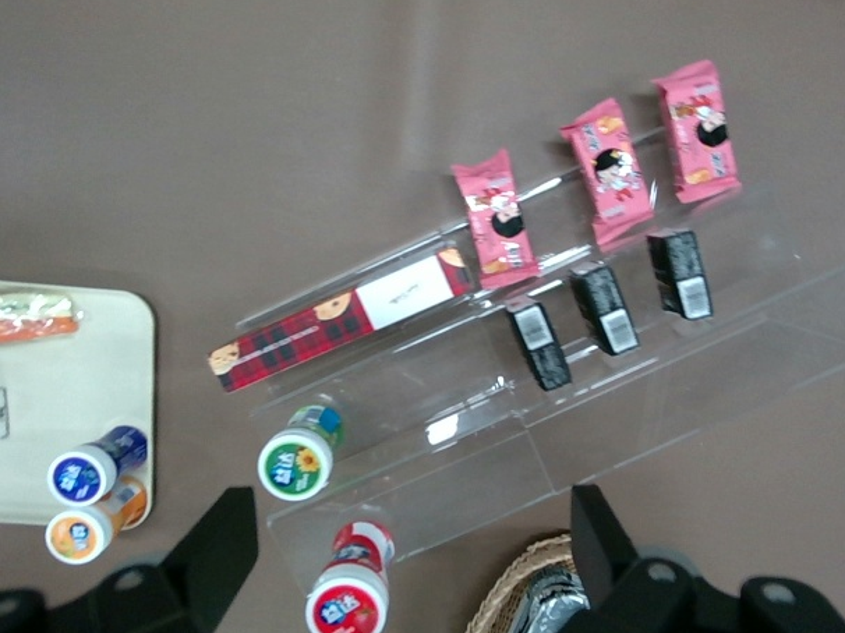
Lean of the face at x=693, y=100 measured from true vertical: 84°
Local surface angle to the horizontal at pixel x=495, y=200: 1°
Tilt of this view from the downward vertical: 8°
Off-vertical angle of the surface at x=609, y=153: 85°
